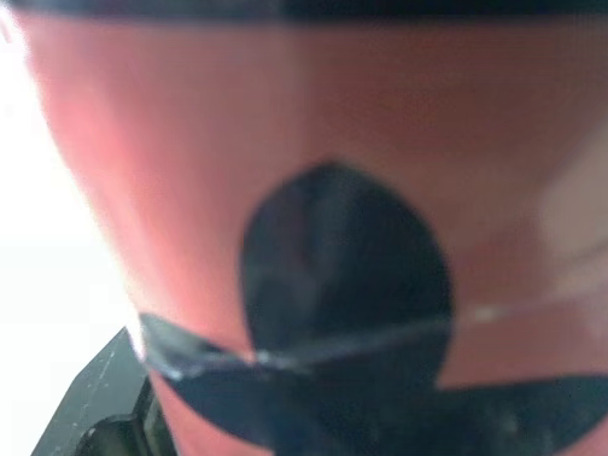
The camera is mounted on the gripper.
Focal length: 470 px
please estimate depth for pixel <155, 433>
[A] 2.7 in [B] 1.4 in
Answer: A
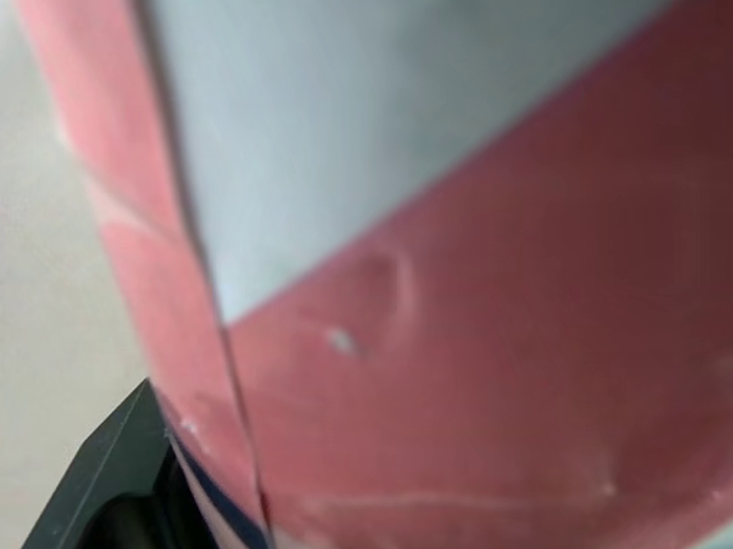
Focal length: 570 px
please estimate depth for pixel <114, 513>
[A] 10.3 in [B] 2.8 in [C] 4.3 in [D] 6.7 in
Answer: B
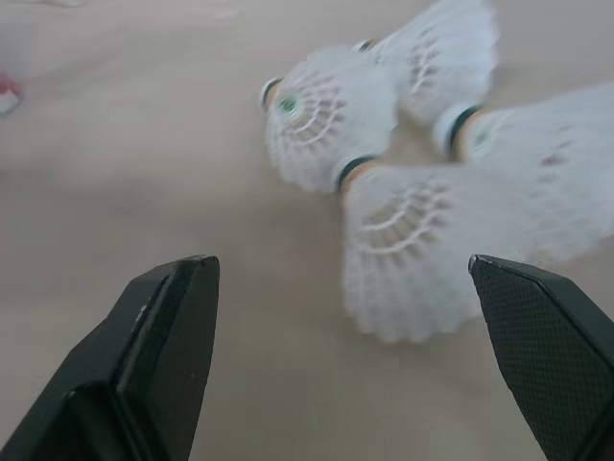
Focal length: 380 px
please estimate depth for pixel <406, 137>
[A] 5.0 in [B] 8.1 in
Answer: B
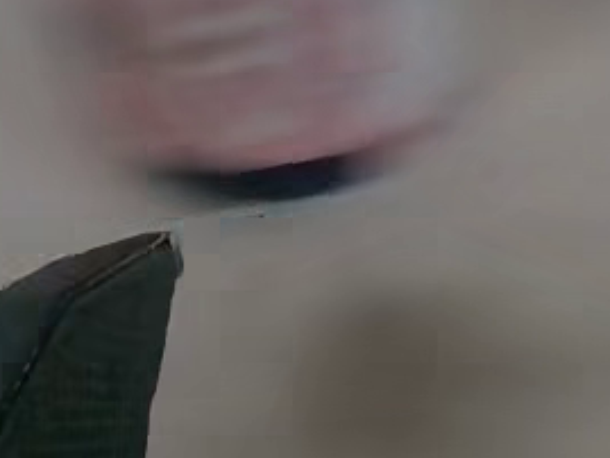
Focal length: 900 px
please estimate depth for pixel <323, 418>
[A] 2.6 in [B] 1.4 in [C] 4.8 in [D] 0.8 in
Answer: C
